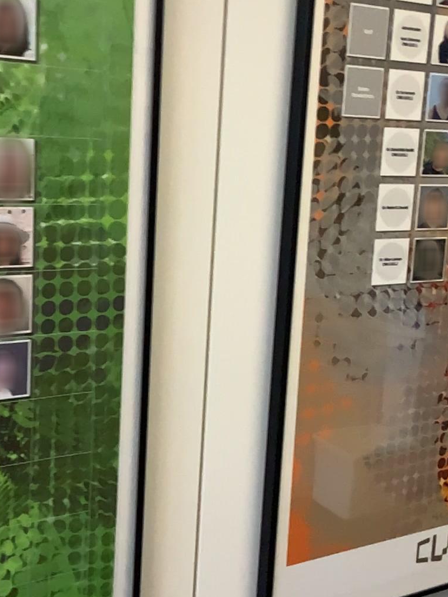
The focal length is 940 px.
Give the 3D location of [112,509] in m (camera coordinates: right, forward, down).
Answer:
(-0.16, 1.31, 0.29)

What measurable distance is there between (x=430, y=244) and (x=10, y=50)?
0.77 meters

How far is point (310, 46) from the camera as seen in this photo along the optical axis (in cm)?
135

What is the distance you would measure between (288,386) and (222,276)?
22 centimetres

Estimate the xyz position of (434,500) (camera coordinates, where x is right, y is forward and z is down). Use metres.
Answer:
(0.38, 1.69, 0.36)

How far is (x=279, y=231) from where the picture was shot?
1.40m

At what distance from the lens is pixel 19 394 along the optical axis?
121cm

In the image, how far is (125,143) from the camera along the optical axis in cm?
122

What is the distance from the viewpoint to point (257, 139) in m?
1.35

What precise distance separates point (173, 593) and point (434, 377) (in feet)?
1.88

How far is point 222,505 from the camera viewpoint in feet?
4.76

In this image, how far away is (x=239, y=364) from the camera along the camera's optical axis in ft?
4.65

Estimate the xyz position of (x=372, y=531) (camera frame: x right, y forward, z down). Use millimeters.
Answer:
(254, 1607, 399)

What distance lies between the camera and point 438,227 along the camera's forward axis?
155cm

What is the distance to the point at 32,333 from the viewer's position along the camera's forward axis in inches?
47.4
